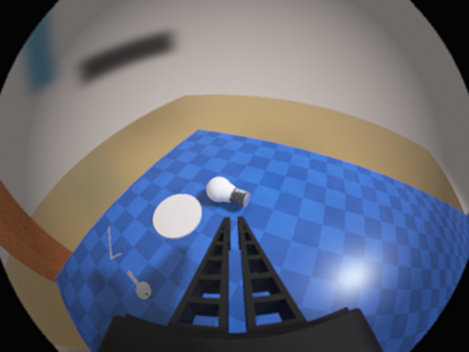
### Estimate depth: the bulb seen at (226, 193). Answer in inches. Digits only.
9.4

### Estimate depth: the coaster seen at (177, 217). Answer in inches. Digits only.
9.6

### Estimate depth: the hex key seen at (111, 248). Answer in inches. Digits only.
7.7

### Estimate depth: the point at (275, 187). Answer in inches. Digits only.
11.2

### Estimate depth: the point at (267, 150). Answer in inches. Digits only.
14.8

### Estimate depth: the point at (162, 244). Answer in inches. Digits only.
8.2

